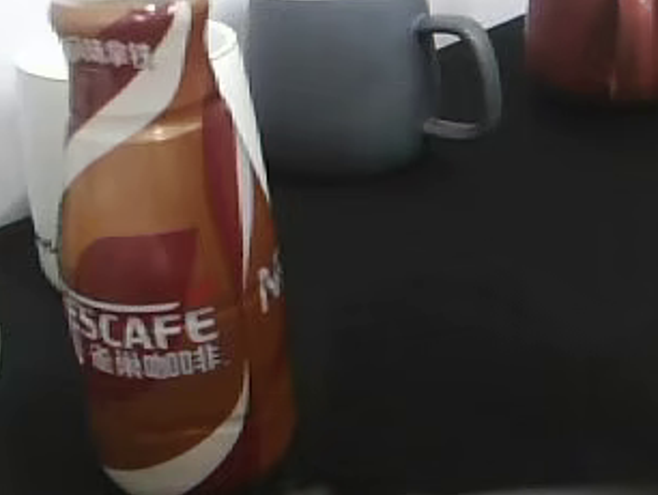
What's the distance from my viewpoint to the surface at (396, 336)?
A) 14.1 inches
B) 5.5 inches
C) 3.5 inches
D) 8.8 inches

A)

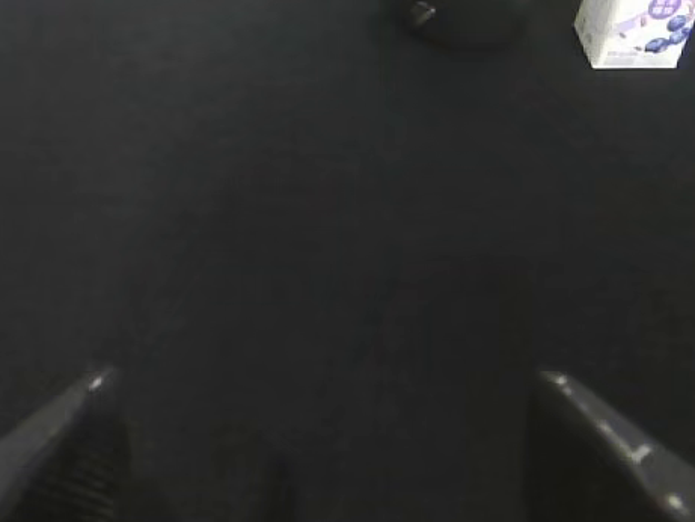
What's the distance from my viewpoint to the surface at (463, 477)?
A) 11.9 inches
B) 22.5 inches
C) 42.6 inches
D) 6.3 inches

A)

